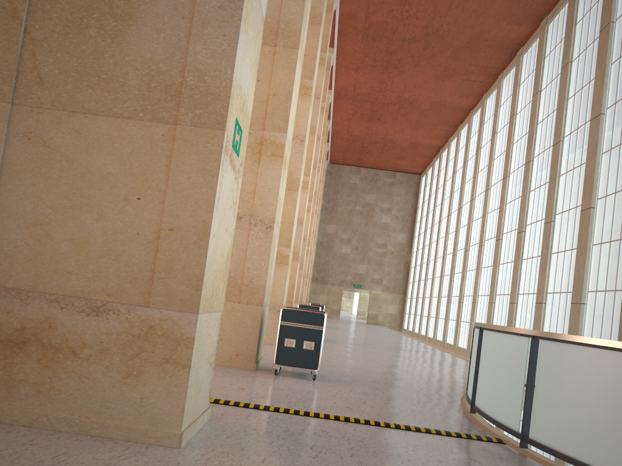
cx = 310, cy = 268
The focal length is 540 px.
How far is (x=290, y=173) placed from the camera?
19.3 meters

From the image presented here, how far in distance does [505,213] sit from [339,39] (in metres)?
14.1

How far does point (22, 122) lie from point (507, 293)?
999 inches

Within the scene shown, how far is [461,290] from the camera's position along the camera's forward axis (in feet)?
118

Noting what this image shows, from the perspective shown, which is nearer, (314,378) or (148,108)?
(148,108)

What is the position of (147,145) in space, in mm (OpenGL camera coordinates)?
(-1835, 1377, -6048)

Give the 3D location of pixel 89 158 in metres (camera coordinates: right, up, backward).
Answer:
(-2.49, 1.23, -6.05)

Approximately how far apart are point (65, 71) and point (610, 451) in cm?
774

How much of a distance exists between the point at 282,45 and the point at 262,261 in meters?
5.22

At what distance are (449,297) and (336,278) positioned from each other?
71.5 feet

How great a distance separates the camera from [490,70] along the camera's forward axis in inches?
1309

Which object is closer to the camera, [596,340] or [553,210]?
[596,340]

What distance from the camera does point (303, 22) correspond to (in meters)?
13.0

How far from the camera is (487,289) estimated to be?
30.9 meters

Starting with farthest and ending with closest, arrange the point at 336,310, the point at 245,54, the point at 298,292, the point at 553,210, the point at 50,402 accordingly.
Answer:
the point at 336,310 > the point at 298,292 > the point at 553,210 > the point at 245,54 > the point at 50,402

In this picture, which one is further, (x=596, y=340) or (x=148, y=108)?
(x=596, y=340)

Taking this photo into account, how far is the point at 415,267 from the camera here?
55609 millimetres

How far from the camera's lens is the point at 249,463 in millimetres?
5580

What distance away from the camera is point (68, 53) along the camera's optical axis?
6.13 m

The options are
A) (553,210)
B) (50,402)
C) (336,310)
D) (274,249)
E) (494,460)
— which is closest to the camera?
(50,402)

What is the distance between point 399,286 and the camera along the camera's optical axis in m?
59.7

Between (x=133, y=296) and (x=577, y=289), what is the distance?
18097 millimetres

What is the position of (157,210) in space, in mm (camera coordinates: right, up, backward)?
(-1718, 647, -5998)
